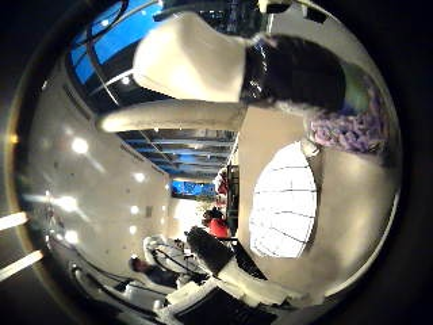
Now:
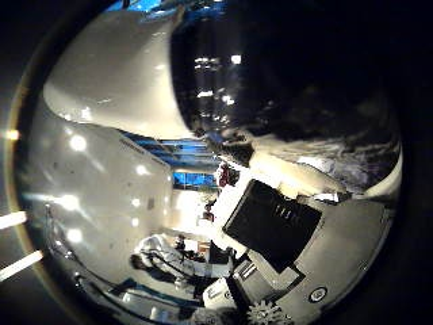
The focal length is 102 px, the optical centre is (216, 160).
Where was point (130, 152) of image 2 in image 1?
[130, 158]
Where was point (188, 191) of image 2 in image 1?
[187, 200]
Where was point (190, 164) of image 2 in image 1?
[188, 173]
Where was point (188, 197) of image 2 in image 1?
[187, 205]
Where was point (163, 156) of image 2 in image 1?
[162, 164]
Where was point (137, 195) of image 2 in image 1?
[135, 202]
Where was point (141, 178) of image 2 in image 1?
[140, 185]
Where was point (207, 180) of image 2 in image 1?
[206, 189]
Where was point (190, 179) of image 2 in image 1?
[188, 188]
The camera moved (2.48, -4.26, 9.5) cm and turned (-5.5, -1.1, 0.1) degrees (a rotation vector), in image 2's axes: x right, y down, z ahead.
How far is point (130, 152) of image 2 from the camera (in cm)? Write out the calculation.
Match in image 1: (130, 158)
Lens distortion: too large to triangulate
Depth by eye ≈ 350.7 cm
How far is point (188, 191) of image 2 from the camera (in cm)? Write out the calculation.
Match in image 1: (187, 200)
Lens distortion: small
With the camera's turn undone = (187, 200) rotated by (5.5, 1.1, -0.1) degrees = (190, 189)
Shift in x = 190 − 188 = 2 px, too small to triangulate
Depth by eye ≈ 666.9 cm
